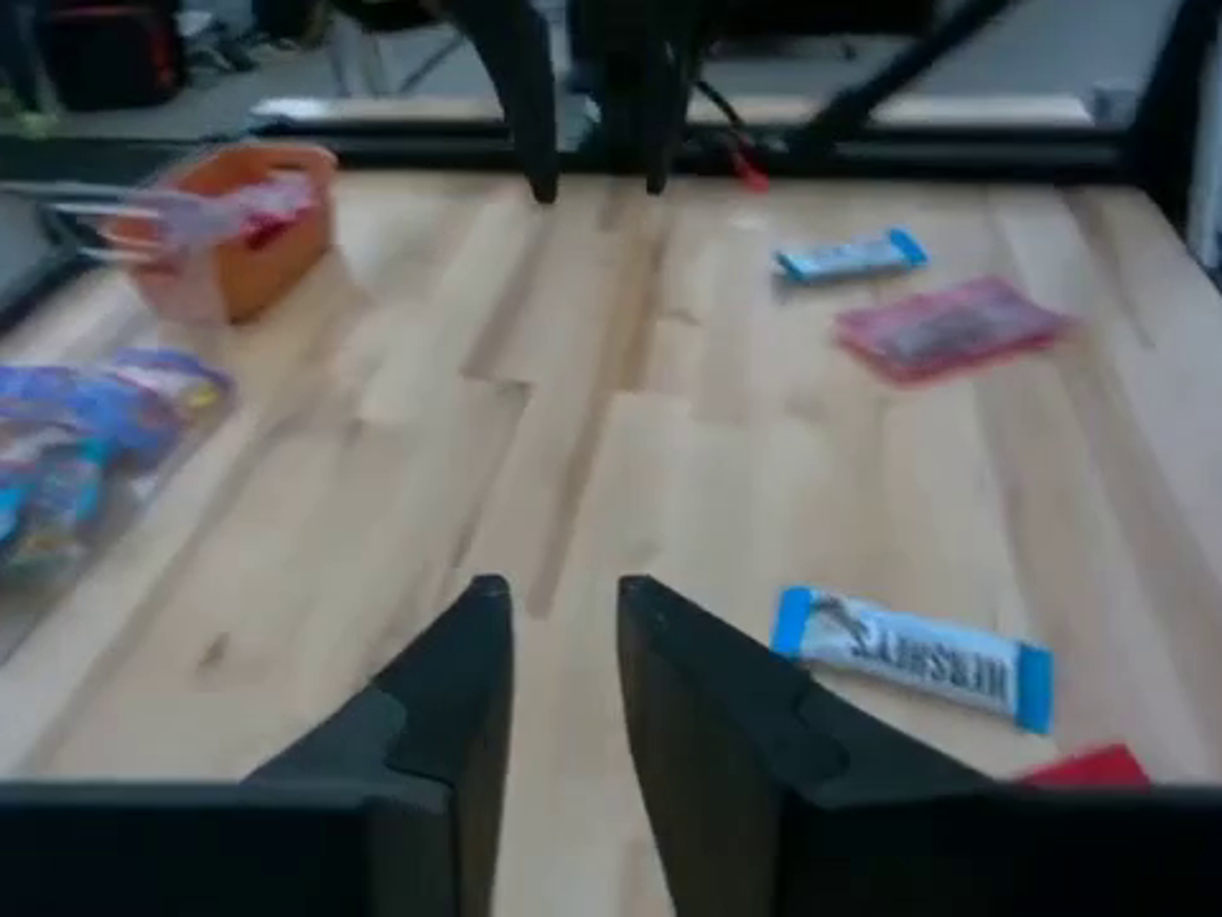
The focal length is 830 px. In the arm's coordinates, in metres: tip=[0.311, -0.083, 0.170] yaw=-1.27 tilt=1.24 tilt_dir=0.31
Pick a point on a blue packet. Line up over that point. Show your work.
Blue packet: at (950, 661)
Spot straight below the gripper: below the image
Gap right in the image ~ 0.145 m
Gap up in the image ~ 0.107 m
Image right, in the arm's axes = (cos(yaw), sin(yaw)) = (cos(-1.27), sin(-1.27)) = (0.296, -0.955)
Image up, in the arm's axes = (-sin(yaw), cos(yaw)) = (0.955, 0.296)
Move = gap right * image right + gap up * image up = 0.145 * (0.296, -0.955) + 0.107 * (0.955, 0.296) = (0.145, -0.107) m
Goal = tip + move = (0.311, -0.083) + (0.145, -0.107) = (0.456, -0.190) m
Distance to move = sqrt(0.145**2 + (-0.107)**2) = 0.180 m
Lined up before moving (within 0.02 m)? 0.180 >= 0.02, so no
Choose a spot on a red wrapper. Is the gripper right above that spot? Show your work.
Red wrapper: at (938, 332)
Spot straight below the gripper: below the image
Gap right in the image ~ 0.226 m
Gap up in the image ~ 0.318 m
Image right, in the arm's axes = (cos(yaw), sin(yaw)) = (cos(-1.27), sin(-1.27)) = (0.296, -0.955)
Image up, in the arm's axes = (-sin(yaw), cos(yaw)) = (0.955, 0.296)
Move = gap right * image right + gap up * image up = 0.226 * (0.296, -0.955) + 0.318 * (0.955, 0.296) = (0.371, -0.122) m
Goal = tip + move = (0.311, -0.083) + (0.371, -0.122) = (0.682, -0.205) m
Distance to move = sqrt(0.371**2 + (-0.122)**2) = 0.391 m
Lined up (within 0.02 m)? 0.391 >= 0.02, so no
